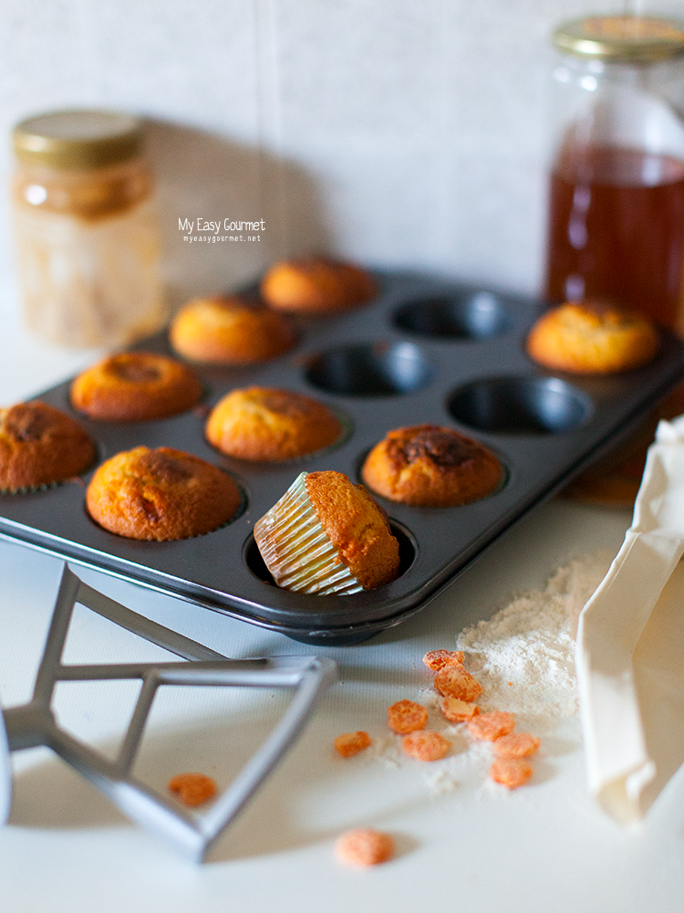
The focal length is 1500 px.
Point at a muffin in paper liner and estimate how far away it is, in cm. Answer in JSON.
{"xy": [302, 547], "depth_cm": 62.1}
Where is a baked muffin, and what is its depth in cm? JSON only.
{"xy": [160, 494], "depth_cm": 65.9}
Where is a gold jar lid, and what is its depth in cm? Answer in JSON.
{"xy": [77, 139], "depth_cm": 84.5}
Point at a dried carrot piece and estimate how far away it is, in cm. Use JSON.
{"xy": [364, 846], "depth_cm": 54.1}
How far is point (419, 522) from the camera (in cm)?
66.0
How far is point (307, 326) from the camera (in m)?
0.868
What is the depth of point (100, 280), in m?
0.893
